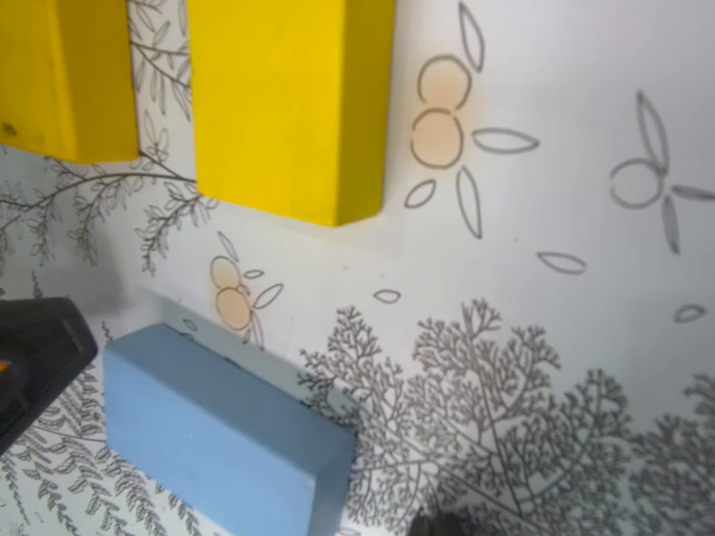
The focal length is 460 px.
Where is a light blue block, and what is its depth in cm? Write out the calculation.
Position in the image: (214, 433)
Opposite edges: (183, 500), (259, 379)
Size in the image = √((259 − 183)² + (500 − 379)²) = 143 px
Real size ≈ 3.1 cm
Distance = focal length × real size / size in the image = 460 × 3.1 / 143 = 10.0 cm
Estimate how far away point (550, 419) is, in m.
0.081
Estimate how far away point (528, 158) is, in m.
0.072
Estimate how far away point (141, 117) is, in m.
0.103
